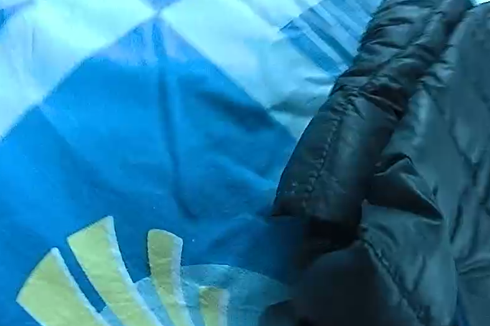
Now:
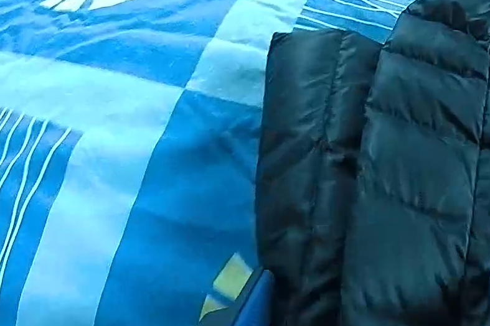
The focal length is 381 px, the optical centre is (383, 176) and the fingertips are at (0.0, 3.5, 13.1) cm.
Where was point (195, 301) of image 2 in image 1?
[37, 249]
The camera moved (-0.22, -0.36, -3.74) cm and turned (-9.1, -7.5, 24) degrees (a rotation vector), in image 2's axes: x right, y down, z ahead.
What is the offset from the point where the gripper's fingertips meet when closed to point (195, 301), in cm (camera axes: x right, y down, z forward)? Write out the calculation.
Match in image 1: (37, 249)
Lens distortion: too large to triangulate
Depth by eye ≈ 13.0 cm
Right of the camera ≈ -7.4 cm
Down from the camera ≈ 4.9 cm
Offset = (right, down, depth) - fingertips = (-7.4, 4.9, 13.0) - (0.0, 3.5, 13.1) = (-7.4, 1.4, -0.1) cm
Between the fingers? no
